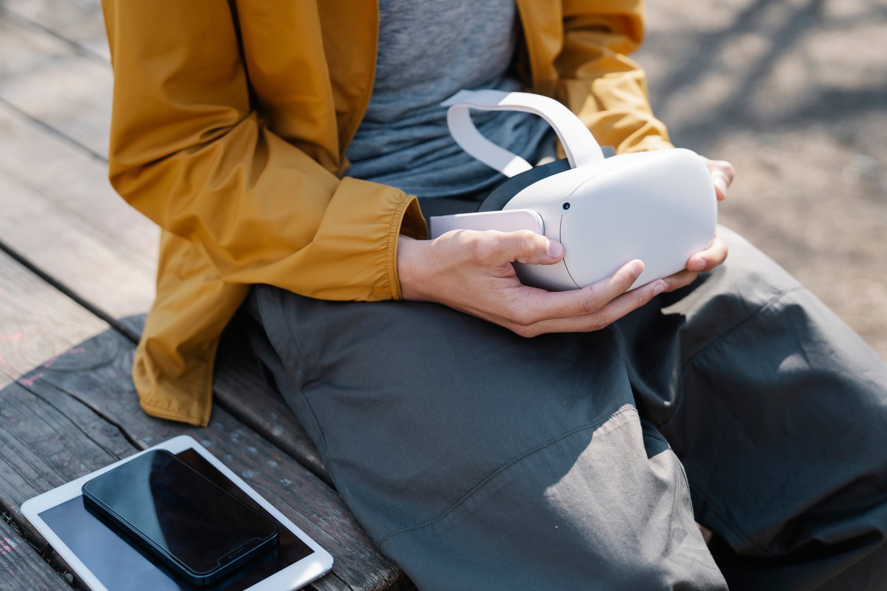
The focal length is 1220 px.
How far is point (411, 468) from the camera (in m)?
0.833
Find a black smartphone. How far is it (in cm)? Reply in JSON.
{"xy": [181, 516], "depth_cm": 85.2}
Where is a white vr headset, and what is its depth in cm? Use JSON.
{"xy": [586, 197], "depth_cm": 81.4}
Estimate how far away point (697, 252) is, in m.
0.877
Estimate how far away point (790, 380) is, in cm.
91.9
